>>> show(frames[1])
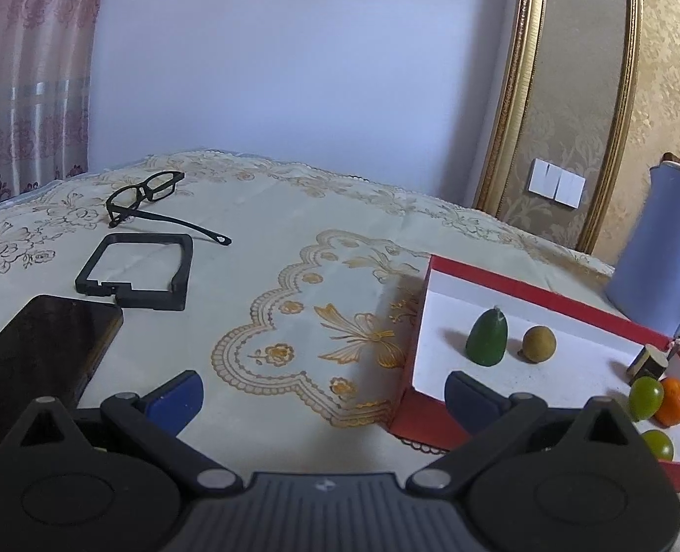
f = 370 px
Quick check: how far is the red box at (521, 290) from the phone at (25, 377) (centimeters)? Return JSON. {"estimate_cm": 38.3}
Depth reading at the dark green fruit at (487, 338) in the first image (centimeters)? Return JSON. {"estimate_cm": 24.0}
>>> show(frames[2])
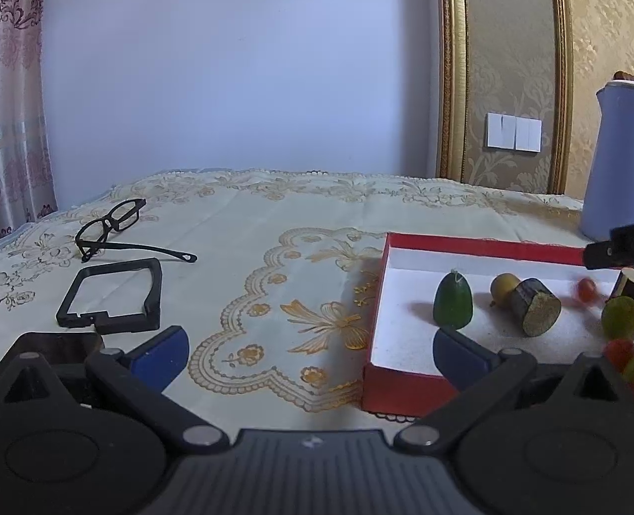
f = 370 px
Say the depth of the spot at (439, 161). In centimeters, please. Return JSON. {"estimate_cm": 88.4}
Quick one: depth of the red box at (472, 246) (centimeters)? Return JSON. {"estimate_cm": 32.5}
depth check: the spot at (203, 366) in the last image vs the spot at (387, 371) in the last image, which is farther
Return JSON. {"estimate": "spot at (203, 366) in the last image"}
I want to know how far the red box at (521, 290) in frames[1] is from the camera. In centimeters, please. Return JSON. {"estimate_cm": 31.3}
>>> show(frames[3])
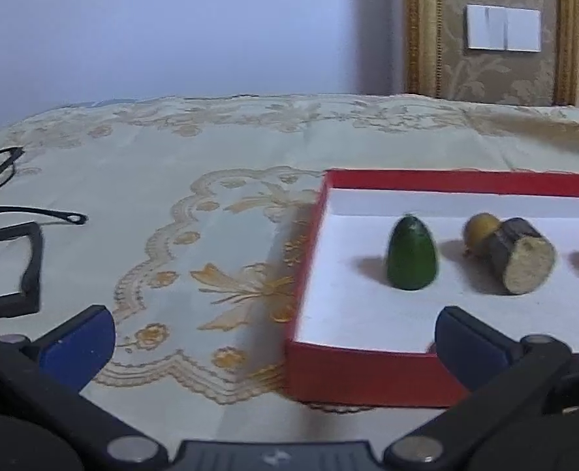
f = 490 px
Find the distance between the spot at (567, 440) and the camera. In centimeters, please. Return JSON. {"estimate_cm": 6.0}
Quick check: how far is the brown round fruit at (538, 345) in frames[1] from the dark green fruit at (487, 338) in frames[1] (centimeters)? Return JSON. {"estimate_cm": 5.0}
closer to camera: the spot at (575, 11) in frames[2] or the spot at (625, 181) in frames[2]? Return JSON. {"estimate": "spot at (625, 181) in frames[2]"}
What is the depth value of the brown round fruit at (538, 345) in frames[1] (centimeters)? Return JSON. {"estimate_cm": 24.7}
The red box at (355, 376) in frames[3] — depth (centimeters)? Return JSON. {"estimate_cm": 18.5}
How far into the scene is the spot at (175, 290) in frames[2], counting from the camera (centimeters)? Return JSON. {"estimate_cm": 31.0}
